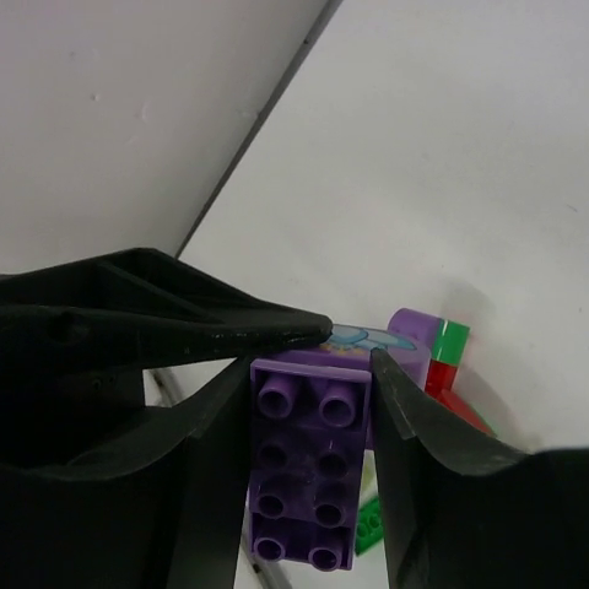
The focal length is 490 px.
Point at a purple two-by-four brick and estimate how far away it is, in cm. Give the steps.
Location: (311, 473)
Opposite edges: (305, 563), (312, 348)
Span in pixels = sqrt((312 - 305)^2 + (563 - 348)^2) = 215 px
Actual span: about 6.1 cm
Distance = focal length * actual span / span in pixels = 490 * 6.1 / 215 = 13.9 cm
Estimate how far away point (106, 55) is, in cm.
56.0
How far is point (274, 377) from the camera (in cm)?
12.6
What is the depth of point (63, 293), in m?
0.148
